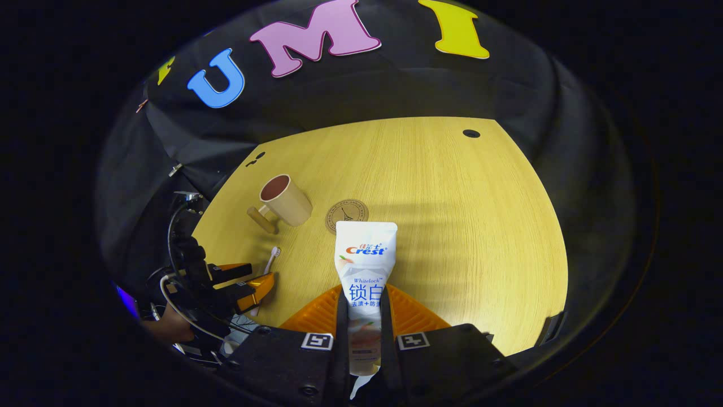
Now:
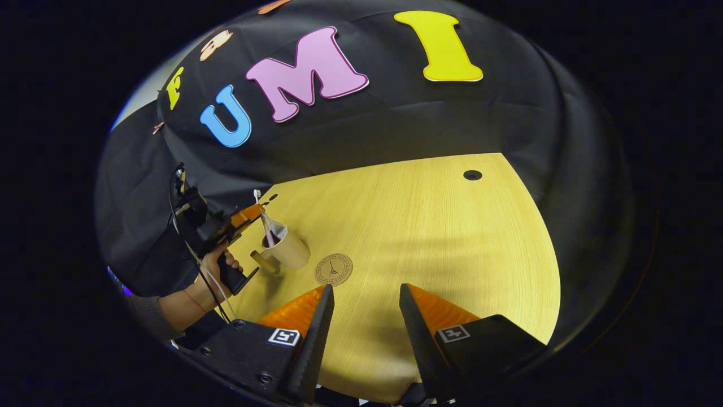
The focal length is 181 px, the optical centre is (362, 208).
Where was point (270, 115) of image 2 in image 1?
[268, 71]
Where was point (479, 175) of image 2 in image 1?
[477, 134]
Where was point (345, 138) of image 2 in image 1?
[346, 93]
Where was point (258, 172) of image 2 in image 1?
[243, 132]
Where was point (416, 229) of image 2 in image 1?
[427, 175]
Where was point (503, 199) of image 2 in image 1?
[502, 157]
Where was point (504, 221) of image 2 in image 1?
[506, 174]
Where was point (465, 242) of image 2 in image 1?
[475, 187]
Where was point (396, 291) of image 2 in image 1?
[421, 230]
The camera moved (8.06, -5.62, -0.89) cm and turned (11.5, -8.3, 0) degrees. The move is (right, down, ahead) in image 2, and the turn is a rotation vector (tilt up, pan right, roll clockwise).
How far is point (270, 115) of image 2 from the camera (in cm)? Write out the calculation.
In image 1: (268, 71)
Lens distortion: too large to triangulate
Depth: about 53.0 cm
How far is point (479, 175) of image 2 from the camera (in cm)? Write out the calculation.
In image 1: (477, 134)
Lens distortion: too large to triangulate
Depth: about 40.0 cm
